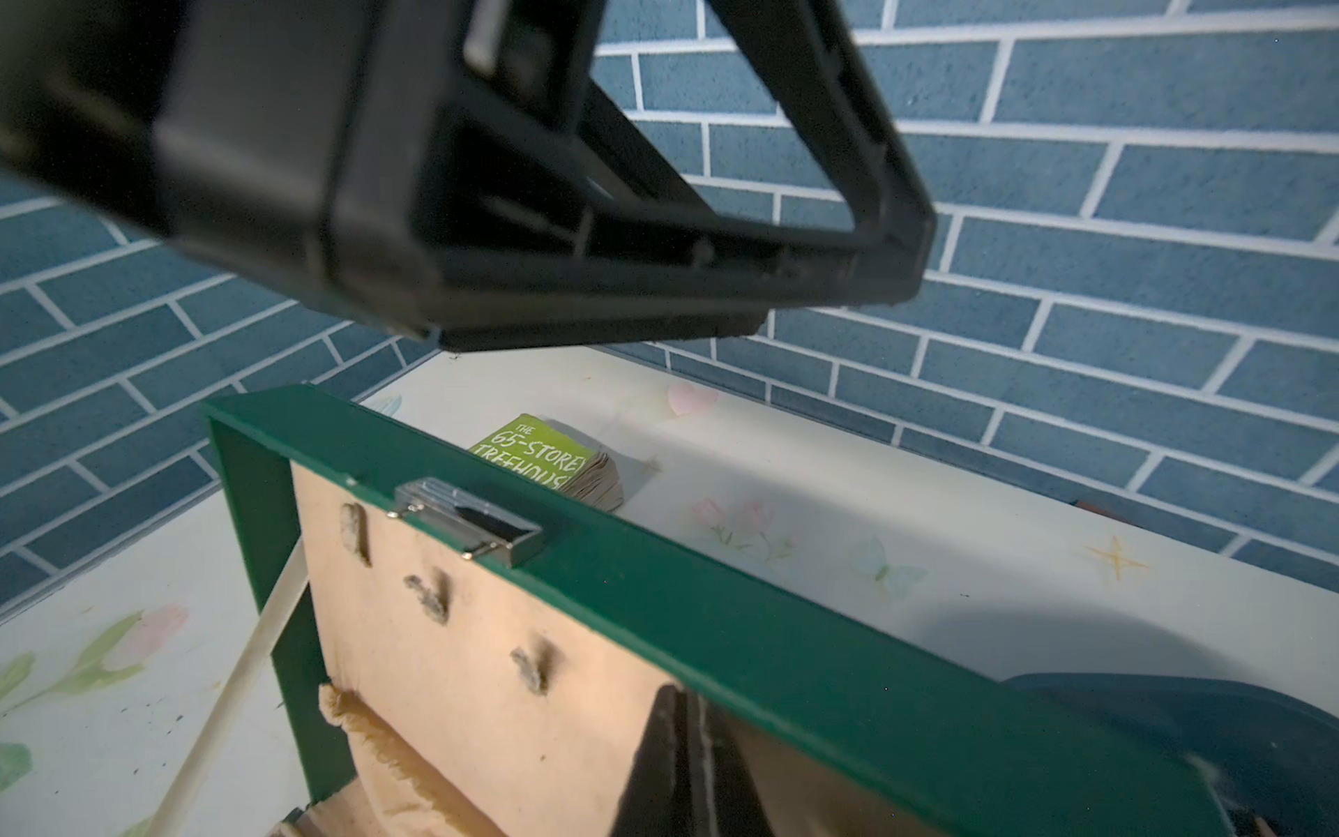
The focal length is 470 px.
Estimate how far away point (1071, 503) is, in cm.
36.0
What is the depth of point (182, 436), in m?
0.453
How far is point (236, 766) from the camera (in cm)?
26.4
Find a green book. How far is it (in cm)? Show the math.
Location: (574, 469)
Edge pixels: (494, 431), (621, 487)
Size in the image = √((621 - 494)² + (487 - 431)²) = 139 px
True size ≈ 10.5 cm
Depth = focal length · true size / size in the image = 470 · 10.5 / 139 = 35.5 cm
